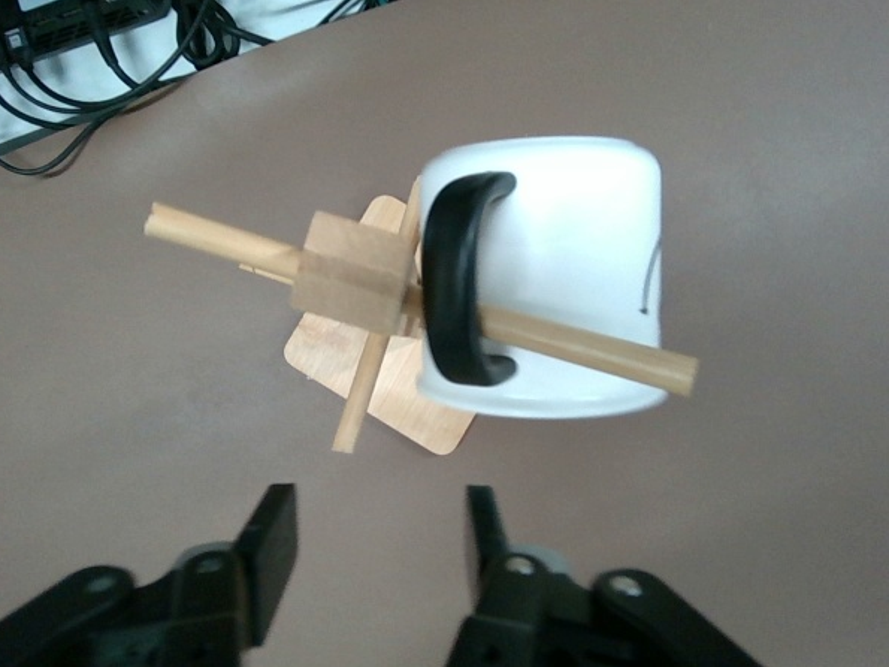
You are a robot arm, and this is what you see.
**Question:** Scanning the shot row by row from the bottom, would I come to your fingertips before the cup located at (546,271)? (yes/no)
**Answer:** Yes.

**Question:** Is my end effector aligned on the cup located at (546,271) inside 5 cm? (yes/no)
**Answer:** no

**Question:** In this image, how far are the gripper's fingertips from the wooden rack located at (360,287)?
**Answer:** Looks like 7.3 cm.

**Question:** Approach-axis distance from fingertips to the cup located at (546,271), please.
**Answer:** 1.9 cm more.

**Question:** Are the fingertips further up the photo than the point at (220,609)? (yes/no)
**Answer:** Yes.

